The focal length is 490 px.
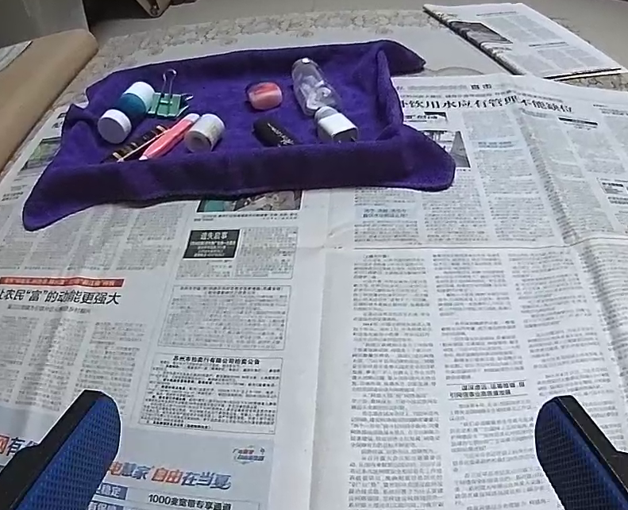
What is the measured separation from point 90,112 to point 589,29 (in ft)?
6.56

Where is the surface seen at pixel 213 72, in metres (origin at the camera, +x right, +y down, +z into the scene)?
(-0.121, -0.216, 0.545)

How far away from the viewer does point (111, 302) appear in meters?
0.35

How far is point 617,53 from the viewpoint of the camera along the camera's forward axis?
4.982 ft

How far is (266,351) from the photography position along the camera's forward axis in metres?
0.31

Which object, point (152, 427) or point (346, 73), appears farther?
point (346, 73)

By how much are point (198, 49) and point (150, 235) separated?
1.253 feet

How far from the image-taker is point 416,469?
24.9cm

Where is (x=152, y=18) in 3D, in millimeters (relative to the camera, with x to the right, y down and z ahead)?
(-755, -1098, 2003)

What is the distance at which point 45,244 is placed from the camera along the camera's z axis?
0.40m

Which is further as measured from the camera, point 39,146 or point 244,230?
point 39,146

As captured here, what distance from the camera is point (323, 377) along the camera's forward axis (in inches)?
11.56

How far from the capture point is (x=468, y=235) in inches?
14.32

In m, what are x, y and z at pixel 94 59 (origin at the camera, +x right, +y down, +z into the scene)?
(-0.356, -0.317, 0.691)

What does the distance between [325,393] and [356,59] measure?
39.0 centimetres

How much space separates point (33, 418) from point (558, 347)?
35.7 centimetres

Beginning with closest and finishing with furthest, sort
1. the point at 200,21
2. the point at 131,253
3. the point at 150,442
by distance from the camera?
the point at 150,442, the point at 131,253, the point at 200,21

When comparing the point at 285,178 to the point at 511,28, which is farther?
the point at 511,28

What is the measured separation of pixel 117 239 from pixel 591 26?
6.910 ft

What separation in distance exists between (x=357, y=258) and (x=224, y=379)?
0.13 meters

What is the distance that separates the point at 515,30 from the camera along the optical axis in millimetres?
630

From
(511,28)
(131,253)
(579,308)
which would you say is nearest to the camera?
(579,308)

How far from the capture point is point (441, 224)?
0.37m
